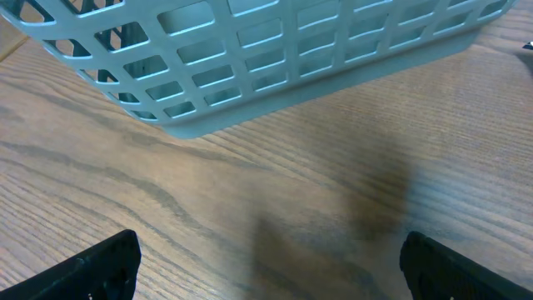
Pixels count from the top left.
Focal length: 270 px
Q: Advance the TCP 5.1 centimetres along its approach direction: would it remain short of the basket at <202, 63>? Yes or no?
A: Yes.
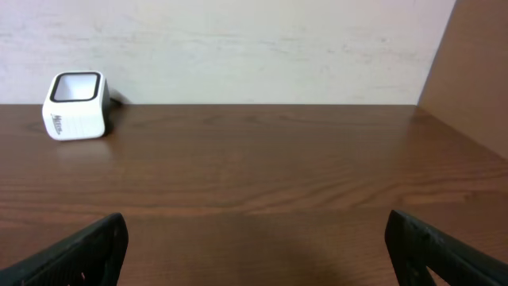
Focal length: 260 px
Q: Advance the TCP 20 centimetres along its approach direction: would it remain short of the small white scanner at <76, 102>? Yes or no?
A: Yes.
